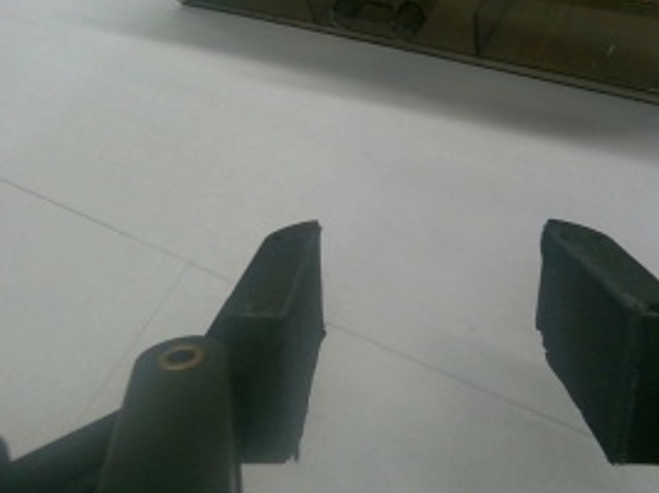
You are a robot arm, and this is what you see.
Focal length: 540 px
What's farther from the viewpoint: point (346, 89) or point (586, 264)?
It's point (346, 89).
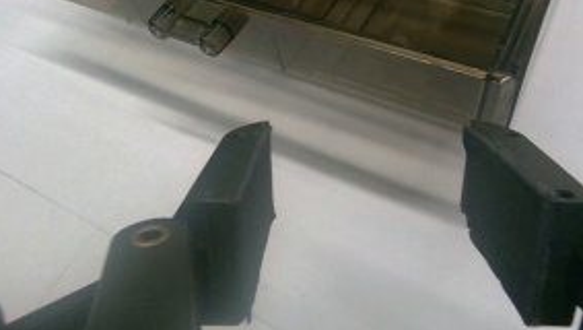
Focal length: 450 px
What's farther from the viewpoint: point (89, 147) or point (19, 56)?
It's point (19, 56).
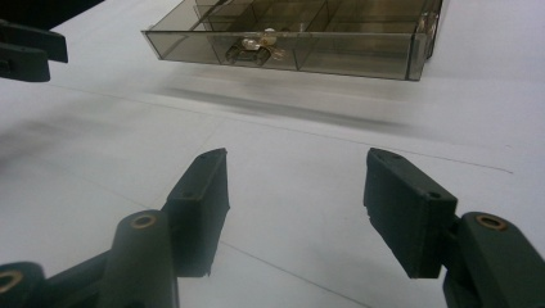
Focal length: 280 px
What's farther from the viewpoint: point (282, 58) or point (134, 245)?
It's point (282, 58).
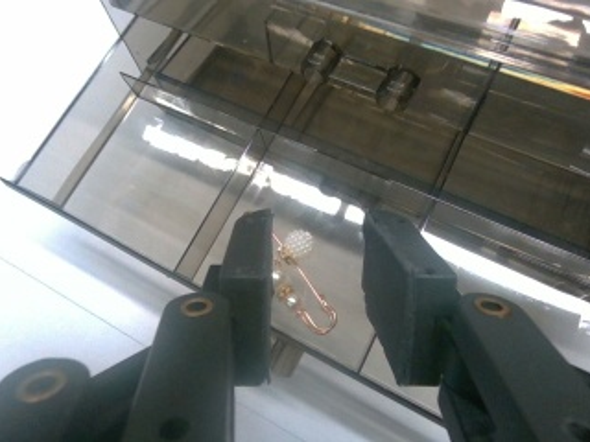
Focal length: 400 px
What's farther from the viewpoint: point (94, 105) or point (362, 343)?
It's point (94, 105).
